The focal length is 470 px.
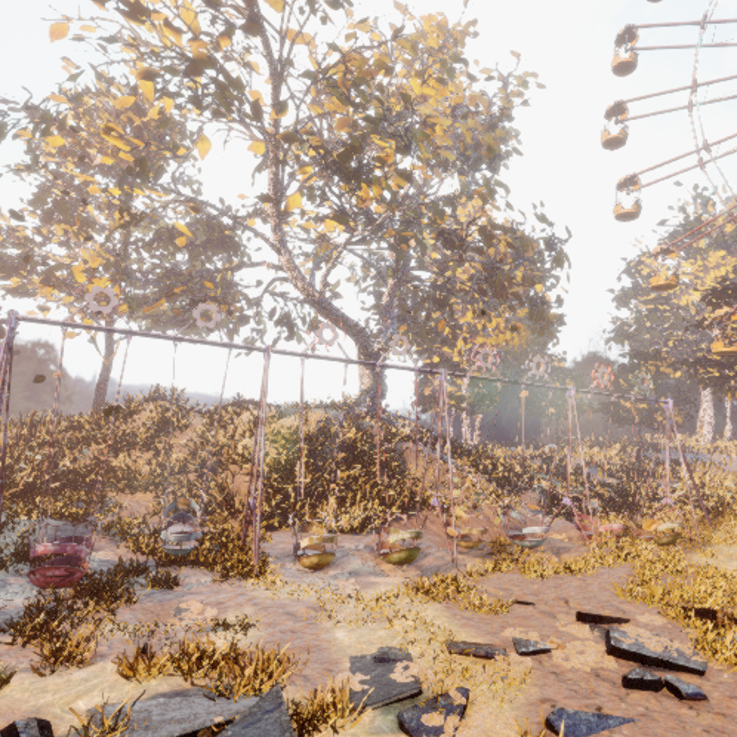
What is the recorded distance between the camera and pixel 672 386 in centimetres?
4557

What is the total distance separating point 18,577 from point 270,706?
9.59 m

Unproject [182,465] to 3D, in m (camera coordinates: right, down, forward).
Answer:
(-8.36, 4.48, 22.27)

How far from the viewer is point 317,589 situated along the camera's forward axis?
11.1 meters

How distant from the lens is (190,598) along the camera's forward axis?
11.0 meters

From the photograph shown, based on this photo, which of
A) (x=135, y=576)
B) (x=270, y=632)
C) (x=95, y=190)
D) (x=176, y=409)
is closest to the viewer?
(x=270, y=632)

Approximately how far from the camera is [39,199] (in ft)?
115

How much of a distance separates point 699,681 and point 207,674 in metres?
8.25

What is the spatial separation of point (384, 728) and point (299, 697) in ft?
4.59

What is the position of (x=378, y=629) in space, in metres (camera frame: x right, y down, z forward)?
(0.22, 5.25, 9.31)

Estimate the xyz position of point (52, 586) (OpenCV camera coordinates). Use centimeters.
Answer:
(-662, 465, 1047)

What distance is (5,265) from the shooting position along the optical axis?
38.9 m

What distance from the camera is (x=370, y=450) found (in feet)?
74.1

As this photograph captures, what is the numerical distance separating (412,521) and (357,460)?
3.58 m

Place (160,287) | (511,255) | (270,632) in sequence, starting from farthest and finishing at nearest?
(511,255) → (160,287) → (270,632)

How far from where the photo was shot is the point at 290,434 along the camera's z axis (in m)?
22.6

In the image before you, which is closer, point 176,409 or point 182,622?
point 182,622

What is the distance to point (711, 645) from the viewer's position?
8630mm

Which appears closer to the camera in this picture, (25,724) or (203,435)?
(25,724)

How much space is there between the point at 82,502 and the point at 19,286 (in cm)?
2877

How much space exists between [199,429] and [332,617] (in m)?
18.6

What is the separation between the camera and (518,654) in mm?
8273

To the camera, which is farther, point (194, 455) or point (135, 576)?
point (194, 455)
